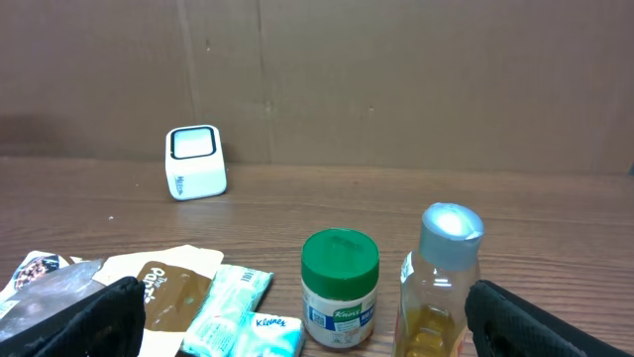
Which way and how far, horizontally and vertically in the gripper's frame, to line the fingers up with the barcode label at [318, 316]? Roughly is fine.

3 mm to the right / 141 mm down.

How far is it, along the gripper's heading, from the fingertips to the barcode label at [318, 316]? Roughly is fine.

119 mm.

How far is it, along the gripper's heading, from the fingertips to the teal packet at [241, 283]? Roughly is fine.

173 mm.

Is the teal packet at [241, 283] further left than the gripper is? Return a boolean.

True

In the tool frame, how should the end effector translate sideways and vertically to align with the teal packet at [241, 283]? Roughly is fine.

73 mm to the left / 156 mm down.

